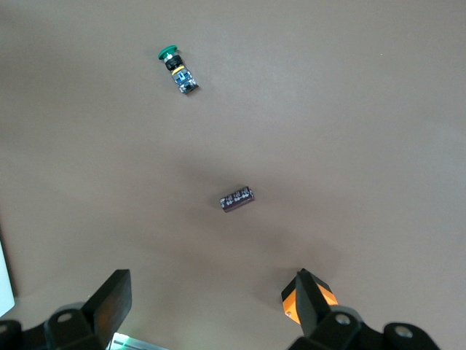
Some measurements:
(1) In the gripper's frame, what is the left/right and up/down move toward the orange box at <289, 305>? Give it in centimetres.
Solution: In the gripper's own frame, pointing the fingers straight at the orange box at <289, 305> calls for a shift of 12.0 centimetres to the right and 23.4 centimetres down.
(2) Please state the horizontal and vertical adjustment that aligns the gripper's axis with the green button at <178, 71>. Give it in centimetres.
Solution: To line the gripper up with the green button at <178, 71> in its own frame, it should move 8.3 centimetres to the left and 20.1 centimetres up.
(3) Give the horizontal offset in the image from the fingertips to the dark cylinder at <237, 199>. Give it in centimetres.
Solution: For the dark cylinder at <237, 199>: 2.0 centimetres to the right.
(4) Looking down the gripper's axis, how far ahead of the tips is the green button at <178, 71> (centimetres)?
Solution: Approx. 34.4 centimetres.
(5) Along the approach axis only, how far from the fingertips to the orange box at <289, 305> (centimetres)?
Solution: It's 35.4 centimetres.
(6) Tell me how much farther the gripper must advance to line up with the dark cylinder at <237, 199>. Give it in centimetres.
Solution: 37.2 centimetres forward.
